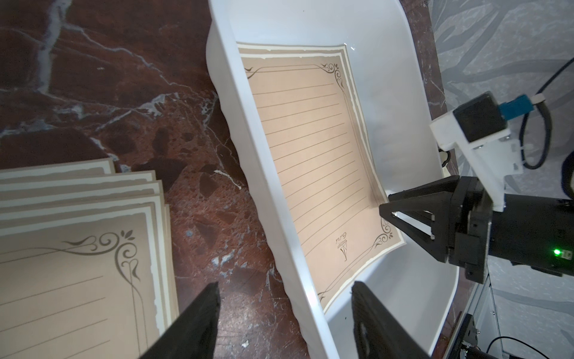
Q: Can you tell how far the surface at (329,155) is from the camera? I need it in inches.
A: 9.4 inches
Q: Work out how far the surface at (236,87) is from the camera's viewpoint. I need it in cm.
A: 10.3 centimeters
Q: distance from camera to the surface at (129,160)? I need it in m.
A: 0.134 meters
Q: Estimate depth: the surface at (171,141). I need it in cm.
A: 14.9 centimeters
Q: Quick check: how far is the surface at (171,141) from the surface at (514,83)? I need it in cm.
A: 73.2 centimeters
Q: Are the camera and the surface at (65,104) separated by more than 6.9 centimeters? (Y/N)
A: Y
